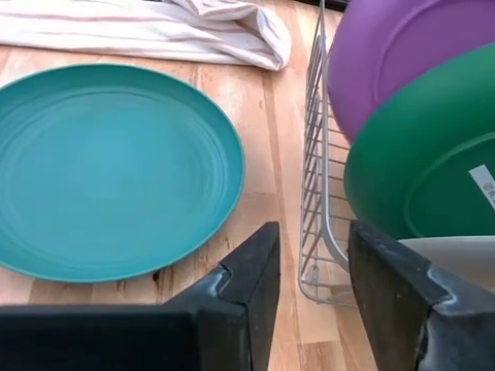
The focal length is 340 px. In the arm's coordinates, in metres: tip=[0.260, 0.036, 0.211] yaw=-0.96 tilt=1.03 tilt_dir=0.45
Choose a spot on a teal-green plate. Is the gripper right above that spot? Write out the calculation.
Teal-green plate: pixel (93, 169)
Going straight down, the gripper lands at: (230, 364)
Offset right in the image ≈ -0.157 m
Offset up in the image ≈ 0.166 m
Image right, in the arm's axes = (cos(yaw), sin(yaw)) = (cos(-0.96), sin(-0.96)) = (0.574, -0.819)
Image up, in the arm's axes = (-sin(yaw), cos(yaw)) = (0.819, 0.574)
Move = offset right * image right + offset up * image up = -0.157 * (0.574, -0.819) + 0.166 * (0.819, 0.574) = (0.046, 0.224) m
Goal = tip + move = (0.260, 0.036) + (0.046, 0.224) = (0.306, 0.260) m
Distance to move = sqrt(0.046^2 + 0.224^2) = 0.229 m
Lined up (within 0.02 m)? 0.229 >= 0.02, so no
